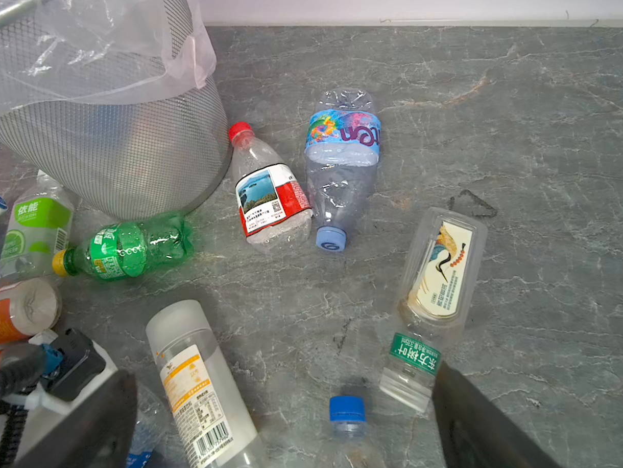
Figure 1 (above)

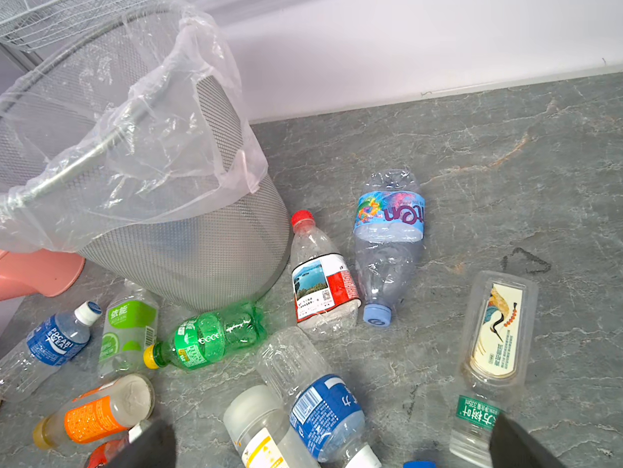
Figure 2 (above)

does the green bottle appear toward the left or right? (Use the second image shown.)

left

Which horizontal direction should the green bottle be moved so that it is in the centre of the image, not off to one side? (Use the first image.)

right

